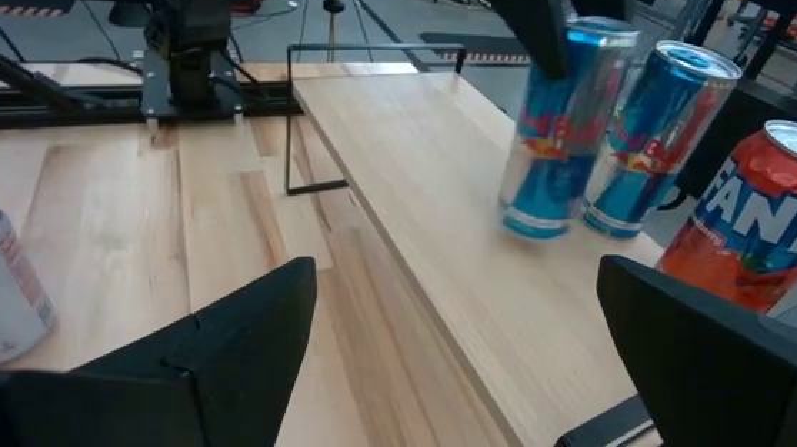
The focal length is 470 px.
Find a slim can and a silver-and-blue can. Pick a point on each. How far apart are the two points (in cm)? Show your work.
Slim can: at (567, 109), depth ≈ 25.7 cm
Silver-and-blue can: at (666, 113), depth ≈ 28.8 cm
Difference across the image ≈ 7.2 cm
Depth difference = 28.8 − 25.7 = 3.1 cm
Distance = √(difference across the image² + depth difference²) = √(7.2² + 3.1²) = 7.8 cm
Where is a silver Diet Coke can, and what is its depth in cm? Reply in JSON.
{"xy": [9, 304], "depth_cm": 32.0}
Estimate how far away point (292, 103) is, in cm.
69.0
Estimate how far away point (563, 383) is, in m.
0.244
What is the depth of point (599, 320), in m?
0.283
